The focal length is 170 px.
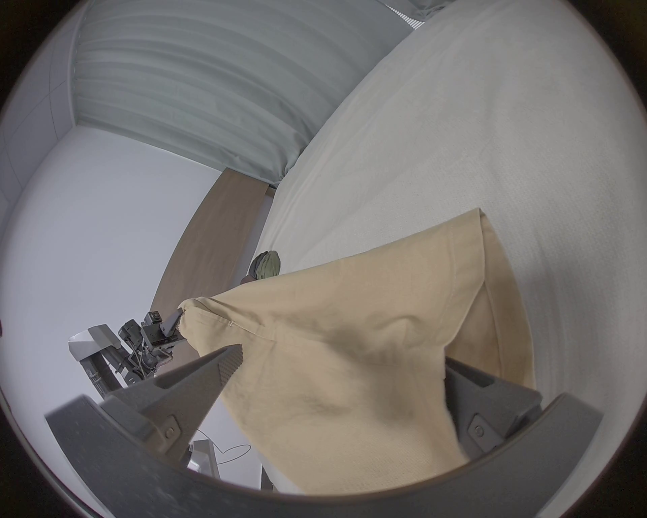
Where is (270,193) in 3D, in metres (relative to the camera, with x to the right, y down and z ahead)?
(-0.439, -0.551, 1.383)

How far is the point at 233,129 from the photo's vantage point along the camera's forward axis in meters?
0.951

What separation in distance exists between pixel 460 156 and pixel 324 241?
23.6cm

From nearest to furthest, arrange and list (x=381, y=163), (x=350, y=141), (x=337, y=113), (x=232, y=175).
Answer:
1. (x=381, y=163)
2. (x=350, y=141)
3. (x=337, y=113)
4. (x=232, y=175)

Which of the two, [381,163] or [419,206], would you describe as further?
[381,163]

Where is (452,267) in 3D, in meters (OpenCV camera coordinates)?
(0.088, 0.006, 0.103)

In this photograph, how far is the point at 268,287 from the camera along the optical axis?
0.213m

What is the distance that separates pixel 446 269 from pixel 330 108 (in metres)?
1.167

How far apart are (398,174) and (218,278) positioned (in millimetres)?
1048

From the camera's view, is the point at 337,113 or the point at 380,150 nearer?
the point at 380,150

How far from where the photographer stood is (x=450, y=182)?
0.431 ft

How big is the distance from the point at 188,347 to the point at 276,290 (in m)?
0.917

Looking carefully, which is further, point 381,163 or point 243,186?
point 243,186

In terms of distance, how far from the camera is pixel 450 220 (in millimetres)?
116

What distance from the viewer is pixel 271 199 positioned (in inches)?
54.42

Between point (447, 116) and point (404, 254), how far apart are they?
19.2 centimetres

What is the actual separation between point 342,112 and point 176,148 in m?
1.344

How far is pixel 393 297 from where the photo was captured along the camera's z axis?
0.411 ft

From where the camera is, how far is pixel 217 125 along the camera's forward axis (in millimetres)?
913

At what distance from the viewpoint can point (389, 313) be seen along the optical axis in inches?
4.79

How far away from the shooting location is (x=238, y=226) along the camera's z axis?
3.659ft

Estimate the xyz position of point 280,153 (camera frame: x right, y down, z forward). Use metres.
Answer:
(-0.308, -0.766, 1.131)

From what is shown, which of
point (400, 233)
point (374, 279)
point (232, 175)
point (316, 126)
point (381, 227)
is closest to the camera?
point (374, 279)
